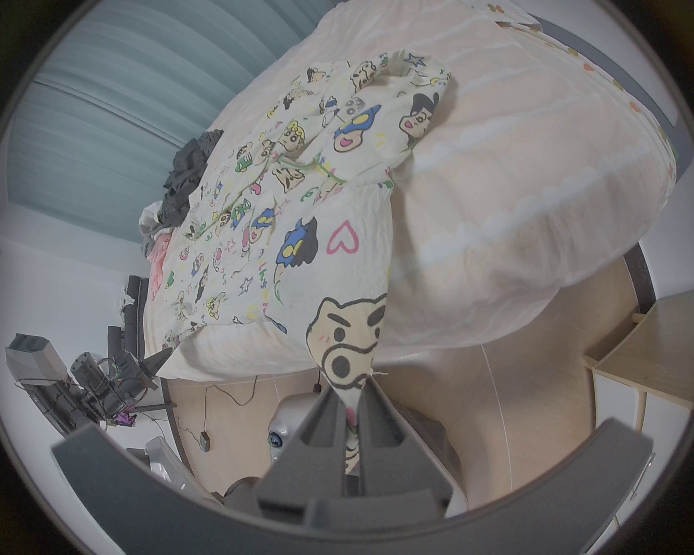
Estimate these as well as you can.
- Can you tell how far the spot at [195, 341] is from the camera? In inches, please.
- 11.7 in
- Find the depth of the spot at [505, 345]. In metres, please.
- 0.390 m
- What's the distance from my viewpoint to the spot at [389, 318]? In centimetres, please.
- 15.1 cm
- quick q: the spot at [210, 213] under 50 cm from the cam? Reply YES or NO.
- YES
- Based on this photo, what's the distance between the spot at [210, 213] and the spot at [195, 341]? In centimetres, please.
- 26.4 cm
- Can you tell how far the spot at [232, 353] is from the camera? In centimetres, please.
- 24.7 cm
